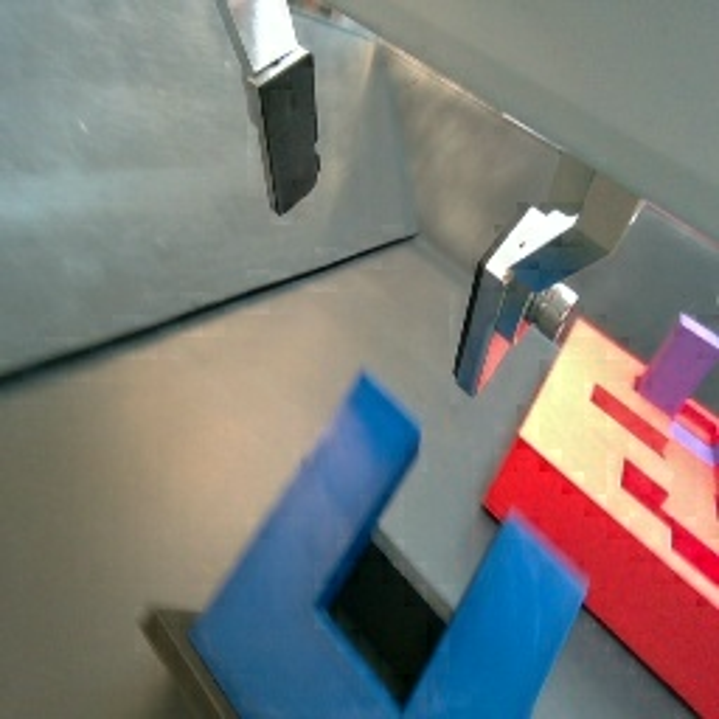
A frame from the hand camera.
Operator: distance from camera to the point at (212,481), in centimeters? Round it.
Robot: 24
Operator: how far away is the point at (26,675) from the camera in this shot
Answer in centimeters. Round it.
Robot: 16
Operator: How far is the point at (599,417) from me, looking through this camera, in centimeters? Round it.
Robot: 32
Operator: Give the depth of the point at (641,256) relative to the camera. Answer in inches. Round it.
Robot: 19
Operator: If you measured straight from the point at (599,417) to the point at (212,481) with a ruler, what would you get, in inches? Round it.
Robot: 11
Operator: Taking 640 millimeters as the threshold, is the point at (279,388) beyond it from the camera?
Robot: No.
